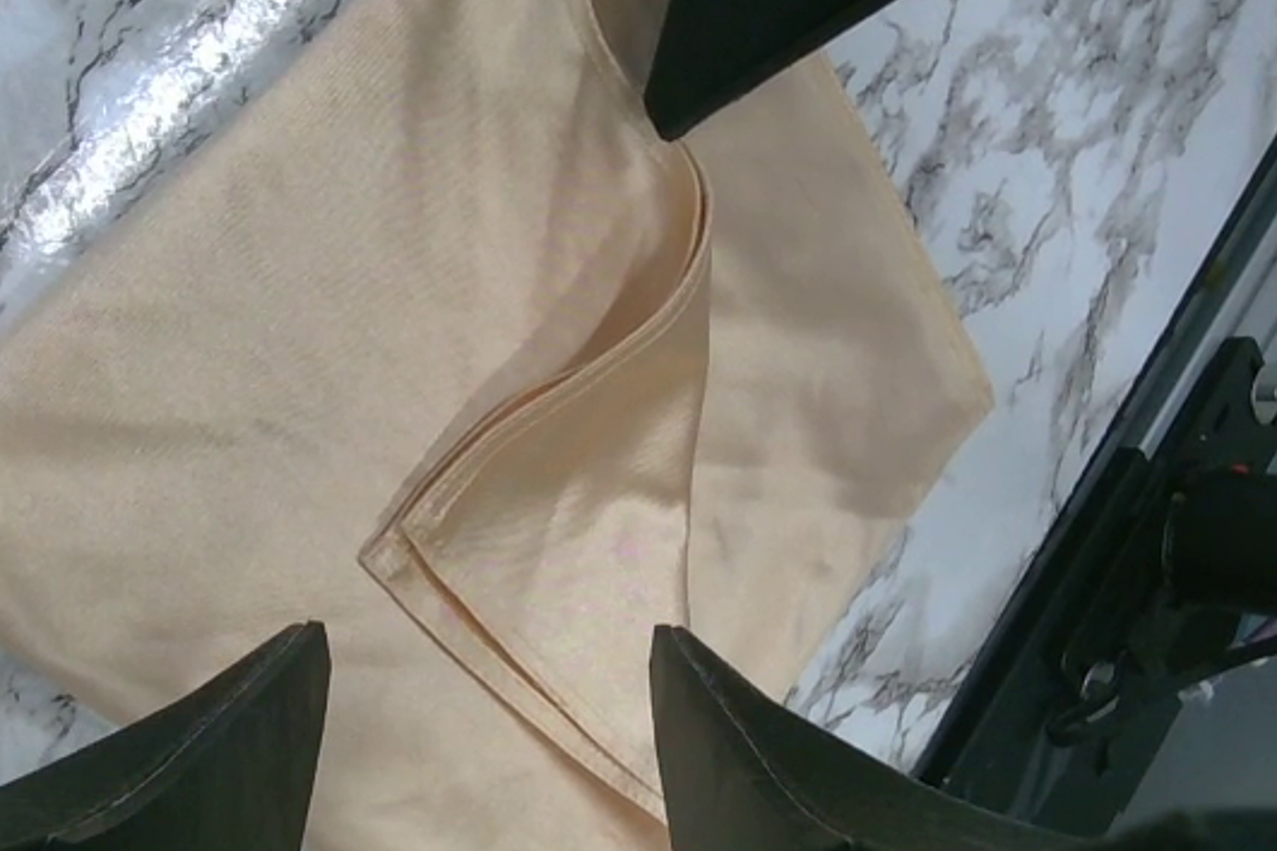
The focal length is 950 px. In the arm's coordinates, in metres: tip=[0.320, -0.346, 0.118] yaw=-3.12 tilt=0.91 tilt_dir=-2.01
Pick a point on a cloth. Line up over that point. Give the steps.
Cloth: at (371, 383)
Going straight down, the gripper lands at: (305, 574)
Gap right in the image ≈ 0.017 m
Gap up in the image ≈ 0.047 m
Image right, in the arm's axes = (cos(yaw), sin(yaw)) = (cos(-3.12), sin(-3.12)) = (-1.000, -0.022)
Image up, in the arm's axes = (-sin(yaw), cos(yaw)) = (0.022, -1.000)
Move = gap right × image right + gap up × image up = 0.017 × (-1.000, -0.022) + 0.047 × (0.022, -1.000) = (-0.016, -0.047) m
New position = tip + move = (0.320, -0.346) + (-0.016, -0.047) = (0.304, -0.393) m
Distance to move = √((-0.016)² + (-0.047)²) = 0.050 m
Lined up already (within 0.02 m)? 0.050 ≥ 0.02, so no
